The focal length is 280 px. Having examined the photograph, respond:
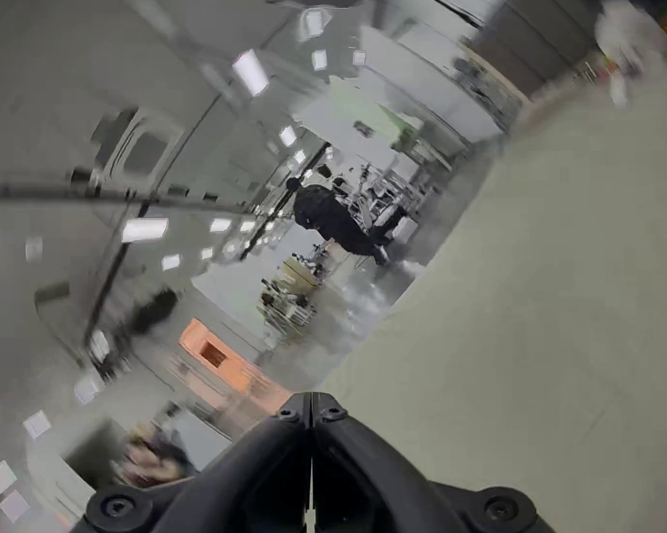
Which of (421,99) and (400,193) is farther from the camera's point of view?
(400,193)

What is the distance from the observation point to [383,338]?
0.86m

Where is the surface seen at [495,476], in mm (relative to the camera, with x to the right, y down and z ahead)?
(207, 254, 235)

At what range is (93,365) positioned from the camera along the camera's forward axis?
15.684 ft

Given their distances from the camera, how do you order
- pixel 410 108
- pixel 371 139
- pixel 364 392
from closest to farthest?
pixel 364 392 → pixel 410 108 → pixel 371 139

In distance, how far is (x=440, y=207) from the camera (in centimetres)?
303.9

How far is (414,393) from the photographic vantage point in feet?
1.71

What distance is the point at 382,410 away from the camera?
1.860ft

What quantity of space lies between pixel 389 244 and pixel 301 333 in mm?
2593

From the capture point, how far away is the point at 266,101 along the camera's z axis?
5.79 metres

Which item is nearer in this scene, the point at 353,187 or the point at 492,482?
the point at 492,482

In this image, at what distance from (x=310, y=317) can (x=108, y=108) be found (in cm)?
548.5

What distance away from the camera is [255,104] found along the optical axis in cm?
587.9

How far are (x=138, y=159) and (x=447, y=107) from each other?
145.94 inches

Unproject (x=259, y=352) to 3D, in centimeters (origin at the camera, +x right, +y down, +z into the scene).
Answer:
(-190.0, 224.4, 674.5)

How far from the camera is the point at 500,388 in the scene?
0.34 meters

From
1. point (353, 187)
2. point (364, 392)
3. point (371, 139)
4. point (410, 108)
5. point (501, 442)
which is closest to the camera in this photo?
point (501, 442)

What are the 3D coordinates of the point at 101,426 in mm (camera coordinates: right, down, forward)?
(-5259, 3692, 4031)

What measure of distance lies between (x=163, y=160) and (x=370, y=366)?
3.82 m

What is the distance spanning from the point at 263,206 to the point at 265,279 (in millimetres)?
2044

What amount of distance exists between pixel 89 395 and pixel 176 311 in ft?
10.95

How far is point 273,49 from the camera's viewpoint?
5360mm

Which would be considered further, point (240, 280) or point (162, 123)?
point (240, 280)
